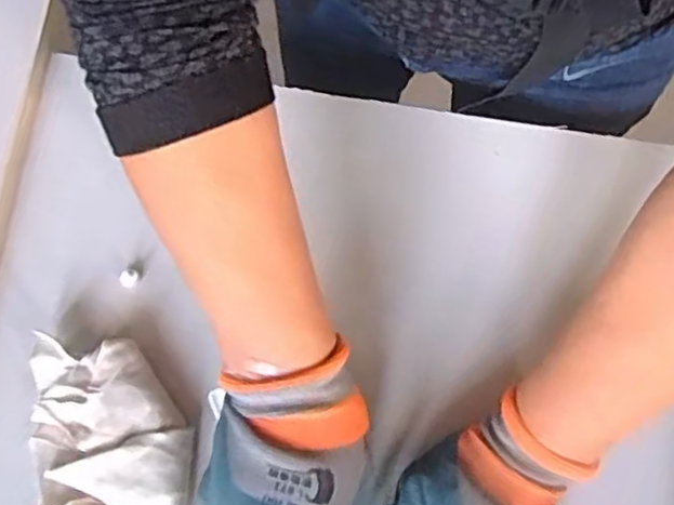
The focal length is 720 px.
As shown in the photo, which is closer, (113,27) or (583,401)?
(113,27)

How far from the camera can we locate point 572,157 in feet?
1.717

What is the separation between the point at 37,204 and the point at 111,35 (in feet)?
0.854

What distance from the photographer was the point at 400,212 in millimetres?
527

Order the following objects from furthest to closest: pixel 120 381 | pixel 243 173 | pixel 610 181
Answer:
1. pixel 610 181
2. pixel 120 381
3. pixel 243 173

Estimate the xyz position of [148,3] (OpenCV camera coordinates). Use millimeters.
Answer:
(-81, -107, 304)

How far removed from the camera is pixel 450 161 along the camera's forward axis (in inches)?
21.17

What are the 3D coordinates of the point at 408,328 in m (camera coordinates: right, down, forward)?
(0.049, 0.051, 0.495)

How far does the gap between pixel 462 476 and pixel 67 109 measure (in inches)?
15.16

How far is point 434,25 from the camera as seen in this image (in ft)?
1.351

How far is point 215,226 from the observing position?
1.112ft

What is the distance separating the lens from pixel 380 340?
1.617ft

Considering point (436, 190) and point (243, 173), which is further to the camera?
point (436, 190)

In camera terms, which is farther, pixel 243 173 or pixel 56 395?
pixel 56 395

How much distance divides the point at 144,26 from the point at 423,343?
0.282 metres

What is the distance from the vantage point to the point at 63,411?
1.514 feet

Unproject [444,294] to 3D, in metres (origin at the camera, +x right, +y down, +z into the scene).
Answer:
(0.075, 0.029, 0.503)

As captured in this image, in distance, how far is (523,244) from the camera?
0.509 metres

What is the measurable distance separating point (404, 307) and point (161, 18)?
10.54 inches

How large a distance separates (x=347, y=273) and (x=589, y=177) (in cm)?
19.0

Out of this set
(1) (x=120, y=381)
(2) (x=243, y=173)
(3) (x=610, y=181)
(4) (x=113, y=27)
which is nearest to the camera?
(4) (x=113, y=27)

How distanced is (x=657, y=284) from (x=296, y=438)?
19.9 centimetres

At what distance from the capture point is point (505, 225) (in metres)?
0.516
